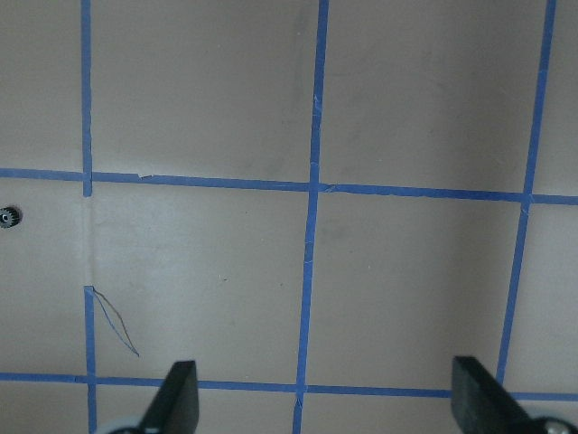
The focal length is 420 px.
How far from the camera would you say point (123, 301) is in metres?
0.48

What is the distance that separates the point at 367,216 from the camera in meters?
0.47

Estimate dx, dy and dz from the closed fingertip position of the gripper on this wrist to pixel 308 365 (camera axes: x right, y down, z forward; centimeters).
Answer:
(0.9, 11.8, 33.7)

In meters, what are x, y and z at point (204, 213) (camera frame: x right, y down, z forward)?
(-0.095, -0.004, 0.464)

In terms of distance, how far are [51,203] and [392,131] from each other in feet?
1.25

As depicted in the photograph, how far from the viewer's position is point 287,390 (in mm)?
501

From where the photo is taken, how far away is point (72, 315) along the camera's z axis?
481mm

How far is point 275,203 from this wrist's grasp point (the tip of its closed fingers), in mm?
313

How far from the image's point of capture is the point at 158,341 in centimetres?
48.8

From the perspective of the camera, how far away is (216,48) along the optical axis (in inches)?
17.12

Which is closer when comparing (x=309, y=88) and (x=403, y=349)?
(x=309, y=88)

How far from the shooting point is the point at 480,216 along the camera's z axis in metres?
0.47

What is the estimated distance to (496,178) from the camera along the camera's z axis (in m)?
0.46

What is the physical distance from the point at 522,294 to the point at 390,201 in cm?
19.3

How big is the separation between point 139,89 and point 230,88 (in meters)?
0.10

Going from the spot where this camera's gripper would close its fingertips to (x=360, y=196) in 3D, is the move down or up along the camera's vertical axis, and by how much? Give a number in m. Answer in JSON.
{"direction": "up", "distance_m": 0.080}

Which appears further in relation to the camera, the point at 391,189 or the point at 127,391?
the point at 127,391

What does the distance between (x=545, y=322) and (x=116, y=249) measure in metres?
0.50

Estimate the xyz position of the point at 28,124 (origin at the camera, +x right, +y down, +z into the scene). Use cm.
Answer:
(-27.9, -9.8, 44.4)

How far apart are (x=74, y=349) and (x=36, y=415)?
10.1 cm

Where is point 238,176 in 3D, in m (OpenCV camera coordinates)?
(-0.057, -0.044, 0.458)

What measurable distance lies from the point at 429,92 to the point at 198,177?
26.4 cm

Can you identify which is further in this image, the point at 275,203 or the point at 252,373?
the point at 252,373

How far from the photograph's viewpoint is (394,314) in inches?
19.22

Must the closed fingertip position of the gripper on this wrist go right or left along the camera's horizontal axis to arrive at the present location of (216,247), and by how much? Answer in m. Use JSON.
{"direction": "left", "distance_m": 0.095}
